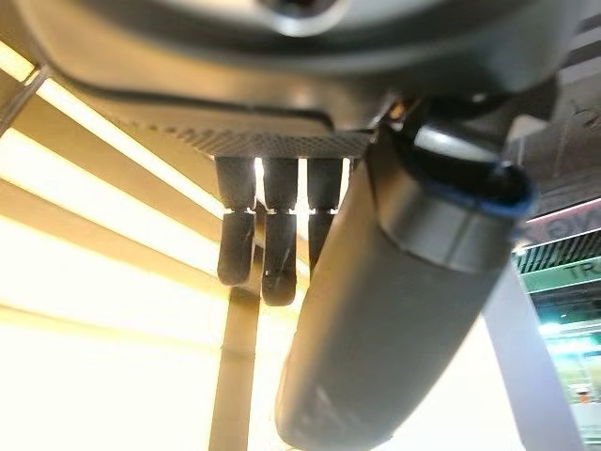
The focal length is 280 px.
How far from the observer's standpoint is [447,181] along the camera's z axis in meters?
0.05

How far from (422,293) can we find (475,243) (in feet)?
0.05

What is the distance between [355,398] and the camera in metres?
0.08

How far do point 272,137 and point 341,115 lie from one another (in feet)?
0.10

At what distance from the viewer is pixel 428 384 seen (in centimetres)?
7.6

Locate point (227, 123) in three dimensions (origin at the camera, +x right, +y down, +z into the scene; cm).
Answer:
(-1.9, -2.6, 6.5)

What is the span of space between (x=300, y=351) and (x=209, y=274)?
25.85 inches

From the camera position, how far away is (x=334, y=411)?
8.4cm

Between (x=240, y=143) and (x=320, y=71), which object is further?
(x=240, y=143)

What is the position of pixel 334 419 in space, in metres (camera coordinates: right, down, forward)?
(0.006, 0.055, 0.086)

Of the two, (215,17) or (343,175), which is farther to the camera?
(343,175)

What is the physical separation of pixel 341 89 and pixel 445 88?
19mm

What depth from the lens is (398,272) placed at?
61 mm

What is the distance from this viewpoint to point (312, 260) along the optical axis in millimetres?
138

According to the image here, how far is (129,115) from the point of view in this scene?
62 millimetres

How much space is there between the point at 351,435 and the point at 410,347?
1.65 inches

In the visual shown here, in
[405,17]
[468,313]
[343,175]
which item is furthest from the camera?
[343,175]

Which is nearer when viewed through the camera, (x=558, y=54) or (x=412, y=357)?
(x=558, y=54)

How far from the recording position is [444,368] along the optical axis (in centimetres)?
7.5

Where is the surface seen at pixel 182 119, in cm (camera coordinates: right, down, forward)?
(-2.9, -2.6, 6.3)

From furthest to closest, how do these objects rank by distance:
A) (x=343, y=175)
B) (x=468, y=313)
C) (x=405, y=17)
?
1. (x=343, y=175)
2. (x=468, y=313)
3. (x=405, y=17)

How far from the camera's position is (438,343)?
0.07 m

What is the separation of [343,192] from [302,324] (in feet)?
0.23
